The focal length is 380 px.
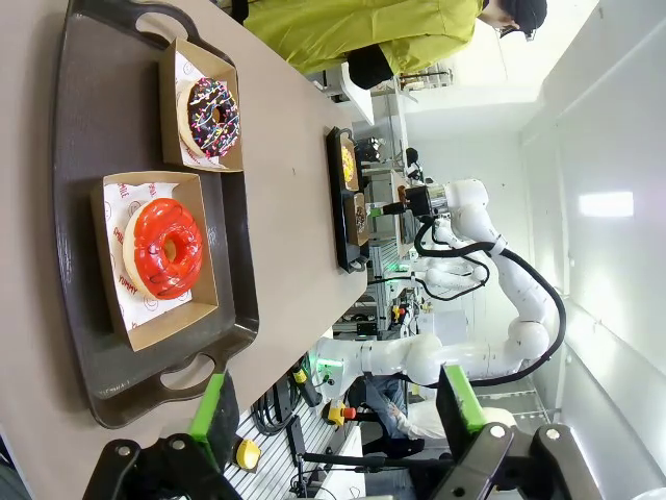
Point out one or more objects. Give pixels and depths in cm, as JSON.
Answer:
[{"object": "drizzled chocolate donut", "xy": [213, 118], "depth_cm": 39.3}, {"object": "glossy red donut", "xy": [165, 247], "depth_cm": 33.1}, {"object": "dark tray", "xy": [95, 186], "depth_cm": 25.5}]

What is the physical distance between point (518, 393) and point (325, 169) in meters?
4.89

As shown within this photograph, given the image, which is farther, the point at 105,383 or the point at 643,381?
the point at 643,381

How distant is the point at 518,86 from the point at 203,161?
4.72 meters

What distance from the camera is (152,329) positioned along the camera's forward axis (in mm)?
310

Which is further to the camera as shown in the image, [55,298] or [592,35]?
[592,35]

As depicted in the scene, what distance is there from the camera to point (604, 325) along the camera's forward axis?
2.74 meters

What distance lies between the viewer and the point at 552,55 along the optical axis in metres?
3.60

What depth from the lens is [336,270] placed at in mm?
938

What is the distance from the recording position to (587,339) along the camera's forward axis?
308.5 cm

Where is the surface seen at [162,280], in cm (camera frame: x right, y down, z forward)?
(-15.1, 2.3, 31.2)

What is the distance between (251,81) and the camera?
0.56 m

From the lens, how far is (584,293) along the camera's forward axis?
318.5 cm

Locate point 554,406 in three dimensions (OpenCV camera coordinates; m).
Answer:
(2.726, 1.863, 3.805)

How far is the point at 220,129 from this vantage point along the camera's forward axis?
15.84 inches

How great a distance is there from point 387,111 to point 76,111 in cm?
400.9

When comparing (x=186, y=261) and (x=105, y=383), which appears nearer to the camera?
(x=105, y=383)

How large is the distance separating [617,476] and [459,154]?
13.530 feet
